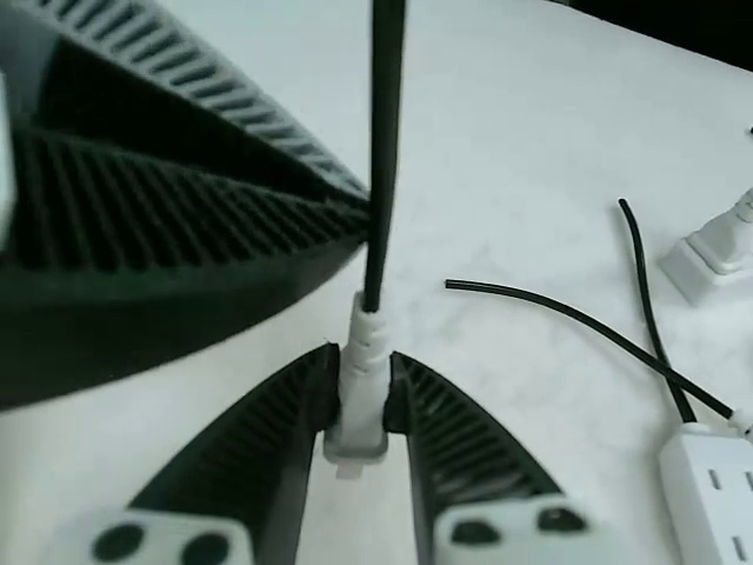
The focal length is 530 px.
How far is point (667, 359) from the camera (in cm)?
23.2
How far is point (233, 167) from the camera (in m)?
0.090
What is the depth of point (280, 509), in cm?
8.4
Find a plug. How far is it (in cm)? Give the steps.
Location: (357, 412)
Edges: (339, 373), (390, 381)
Size in pixels = sqrt((390 - 339)^2 + (381 - 373)^2) = 52 px
Real size ≈ 1.2 cm
Distance from the camera = focal length * real size / size in pixels = 530 * 1.2 / 52 = 12.2 cm
